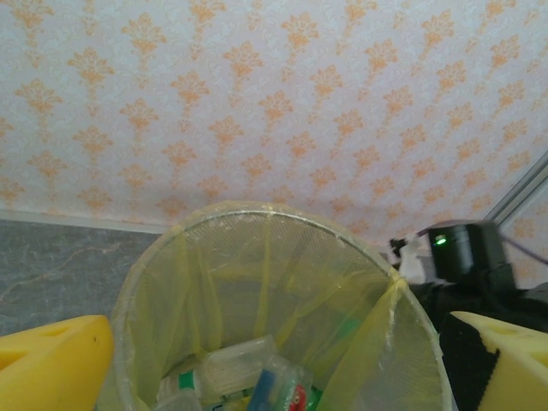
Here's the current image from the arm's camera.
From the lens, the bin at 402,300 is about 32.2cm away.
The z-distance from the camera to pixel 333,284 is 38.5cm.
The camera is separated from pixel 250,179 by 66.5cm.
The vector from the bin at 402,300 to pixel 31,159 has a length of 60.8cm.
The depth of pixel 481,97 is 62.2cm.
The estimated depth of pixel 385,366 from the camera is 33.0cm.
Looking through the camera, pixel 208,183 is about 65.5cm away.
